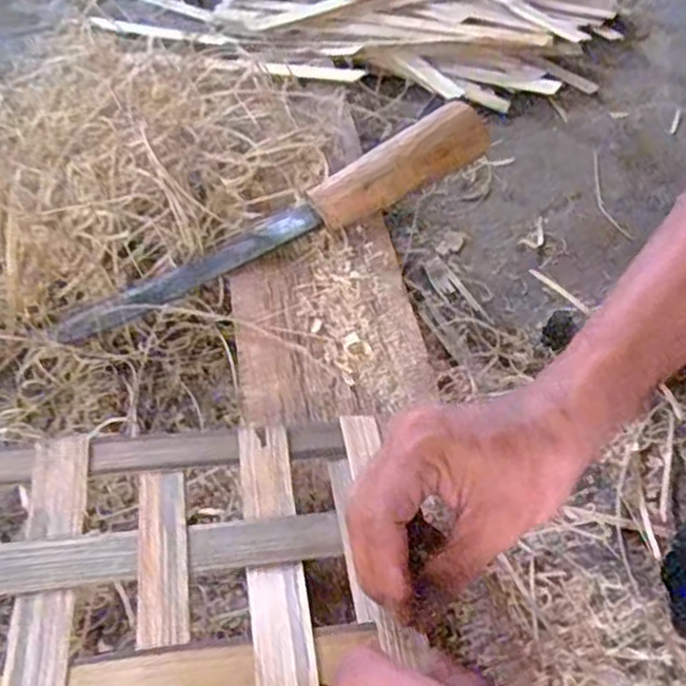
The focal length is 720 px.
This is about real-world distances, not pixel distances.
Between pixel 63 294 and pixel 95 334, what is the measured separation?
1.69 inches

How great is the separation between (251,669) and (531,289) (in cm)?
34.0

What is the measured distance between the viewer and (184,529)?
335 millimetres

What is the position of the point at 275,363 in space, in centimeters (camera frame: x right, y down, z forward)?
(-3.9, 1.2, 43.1)

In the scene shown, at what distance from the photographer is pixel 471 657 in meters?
0.31

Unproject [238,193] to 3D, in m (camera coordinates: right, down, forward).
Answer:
(-0.073, -0.105, 0.524)

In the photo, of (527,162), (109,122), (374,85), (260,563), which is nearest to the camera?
(260,563)

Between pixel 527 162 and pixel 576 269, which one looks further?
pixel 527 162

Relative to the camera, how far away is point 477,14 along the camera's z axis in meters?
0.77

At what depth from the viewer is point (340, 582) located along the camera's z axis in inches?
13.30

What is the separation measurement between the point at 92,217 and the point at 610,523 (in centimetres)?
37.1

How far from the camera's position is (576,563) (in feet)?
1.25

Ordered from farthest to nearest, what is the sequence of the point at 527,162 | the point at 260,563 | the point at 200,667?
the point at 527,162 > the point at 260,563 > the point at 200,667

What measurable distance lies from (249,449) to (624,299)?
7.62 inches

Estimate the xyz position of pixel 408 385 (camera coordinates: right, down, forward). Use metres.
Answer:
(0.038, 0.024, 0.414)

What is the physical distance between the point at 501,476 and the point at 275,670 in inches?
4.80

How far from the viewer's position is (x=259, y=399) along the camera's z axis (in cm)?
41.4

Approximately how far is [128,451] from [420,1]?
24.54 inches

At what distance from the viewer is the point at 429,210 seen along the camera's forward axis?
596mm

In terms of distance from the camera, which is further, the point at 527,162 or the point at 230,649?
the point at 527,162

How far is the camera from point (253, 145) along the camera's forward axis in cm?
52.8

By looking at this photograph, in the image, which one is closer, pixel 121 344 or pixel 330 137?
pixel 121 344

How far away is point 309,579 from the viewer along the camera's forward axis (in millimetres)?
333
